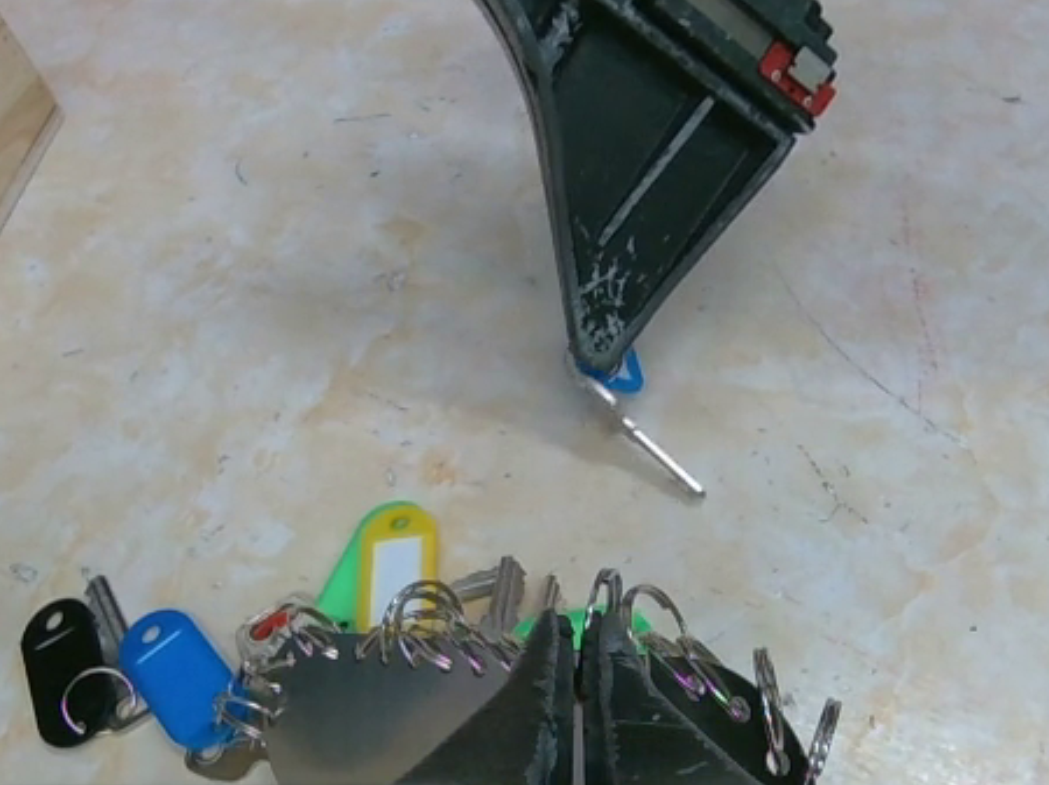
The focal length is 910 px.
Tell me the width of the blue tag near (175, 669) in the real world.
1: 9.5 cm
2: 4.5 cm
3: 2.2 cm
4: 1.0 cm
3
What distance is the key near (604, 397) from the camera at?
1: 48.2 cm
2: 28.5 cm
2
